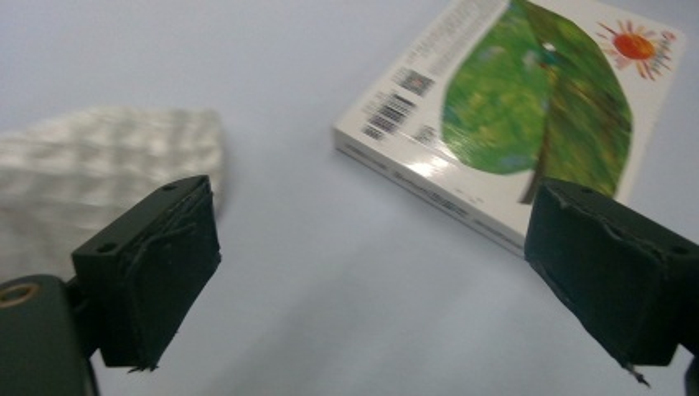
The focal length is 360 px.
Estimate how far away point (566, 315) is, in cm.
14.5
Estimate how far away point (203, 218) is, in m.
0.086
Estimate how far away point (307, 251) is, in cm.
15.9
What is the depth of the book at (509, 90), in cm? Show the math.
Real size ≈ 12.8 cm
Edge pixels: (419, 37), (639, 167)
Size in the image = √((639 − 419)² + (167 − 37)²) = 256 px
Distance = focal length × real size / size in the image = 360 × 12.8 / 256 = 18.0 cm
